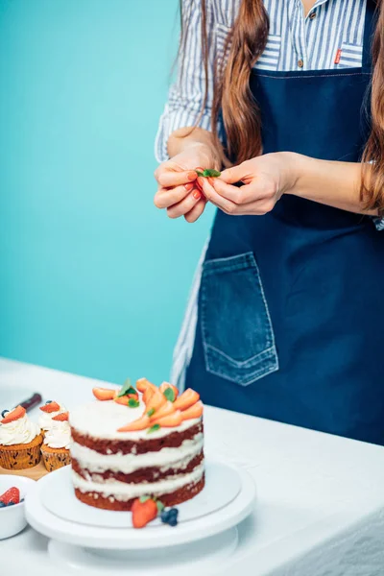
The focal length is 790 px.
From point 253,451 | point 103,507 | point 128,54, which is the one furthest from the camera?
point 128,54

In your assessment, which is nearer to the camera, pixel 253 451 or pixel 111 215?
pixel 253 451

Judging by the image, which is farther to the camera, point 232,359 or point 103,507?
point 232,359

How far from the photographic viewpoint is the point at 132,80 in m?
3.08

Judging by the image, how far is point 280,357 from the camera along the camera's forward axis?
163 centimetres

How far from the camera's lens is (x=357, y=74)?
1541 millimetres

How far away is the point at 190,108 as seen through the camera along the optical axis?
69.9 inches

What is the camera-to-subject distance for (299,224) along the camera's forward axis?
5.32ft

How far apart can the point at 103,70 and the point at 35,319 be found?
3.85 ft

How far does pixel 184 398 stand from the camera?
95 centimetres

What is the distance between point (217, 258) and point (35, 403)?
1.69 ft

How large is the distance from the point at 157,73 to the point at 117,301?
37.2 inches

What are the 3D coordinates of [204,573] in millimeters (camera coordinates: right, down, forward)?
(13, 305, 847)

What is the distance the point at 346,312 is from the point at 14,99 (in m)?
2.37

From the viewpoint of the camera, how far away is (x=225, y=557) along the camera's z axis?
0.88 m

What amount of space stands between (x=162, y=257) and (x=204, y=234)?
0.23 metres

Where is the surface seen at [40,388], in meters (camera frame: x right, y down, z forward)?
(-0.30, 0.20, 1.55)

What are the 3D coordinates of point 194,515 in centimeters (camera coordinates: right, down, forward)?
(0, 25, 86)

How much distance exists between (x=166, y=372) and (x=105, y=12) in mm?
1452

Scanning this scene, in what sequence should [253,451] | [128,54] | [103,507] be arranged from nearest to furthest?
[103,507] < [253,451] < [128,54]

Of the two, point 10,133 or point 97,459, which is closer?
point 97,459

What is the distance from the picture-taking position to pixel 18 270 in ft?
12.0

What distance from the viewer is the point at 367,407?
160 centimetres
